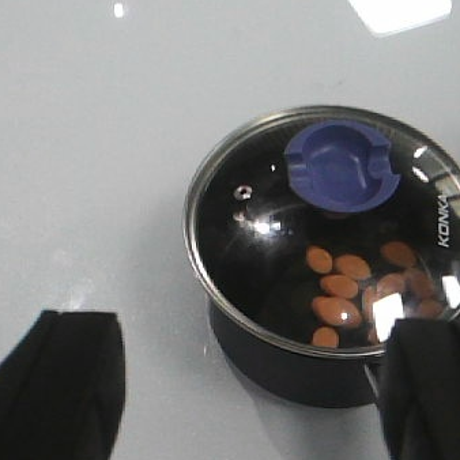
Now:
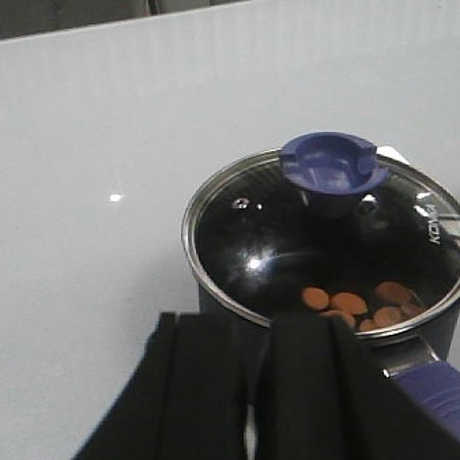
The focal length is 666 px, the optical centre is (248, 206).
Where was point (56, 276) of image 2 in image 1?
[57, 228]
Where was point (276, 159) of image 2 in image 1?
[282, 123]
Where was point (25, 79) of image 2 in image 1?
out of view
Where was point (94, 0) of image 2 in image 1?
out of view
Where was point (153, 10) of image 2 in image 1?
out of view
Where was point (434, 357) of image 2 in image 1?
hidden
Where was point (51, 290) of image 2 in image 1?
[53, 244]
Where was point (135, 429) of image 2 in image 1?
on the gripper
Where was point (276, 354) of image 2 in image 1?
on the gripper
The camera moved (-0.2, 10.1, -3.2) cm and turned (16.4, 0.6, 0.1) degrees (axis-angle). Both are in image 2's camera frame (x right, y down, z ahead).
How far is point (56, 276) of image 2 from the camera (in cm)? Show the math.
Same point in image 1: (57, 228)
Lens distortion: small
Corrected for the turn = (57, 228) rotated by (-16.4, -0.6, -0.1) degrees = (39, 427)
Shift in y = 427 - 276 = 151 px
Pixels from centre = 427 - 206 = 221 px
Depth = (focal length × move down - pixels from centre × move ahead) / shift = (666 × 10.1 - 221 × (-3.2)) / 151 = (6726.6 - (-707.2)) / 151 = 7433.8 / 151 = 49.2 cm
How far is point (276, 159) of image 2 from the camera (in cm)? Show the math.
Same point in image 1: (282, 123)
Lens distortion: small
Corrected for the turn = (282, 123) rotated by (-16.4, -0.6, -0.1) degrees = (275, 315)
Shift in y = 315 - 159 = 156 px
Pixels from centre = 315 - 206 = 109 px
Depth = (focal length × move down - pixels from centre × move ahead) / shift = (666 × 10.1 - 109 × (-3.2)) / 156 = (6726.6 - (-348.8)) / 156 = 7075.4 / 156 = 45.4 cm
